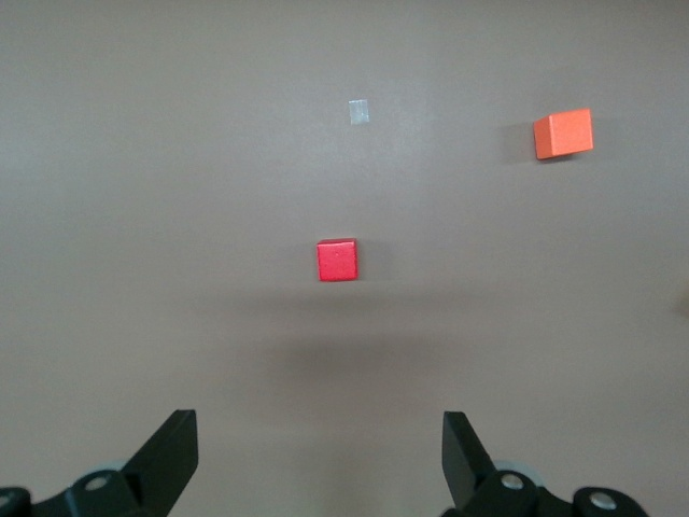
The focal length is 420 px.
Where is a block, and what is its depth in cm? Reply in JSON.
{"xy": [563, 134], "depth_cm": 50.3}
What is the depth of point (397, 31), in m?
0.531
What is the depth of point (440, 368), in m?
0.598
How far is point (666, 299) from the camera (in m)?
0.573
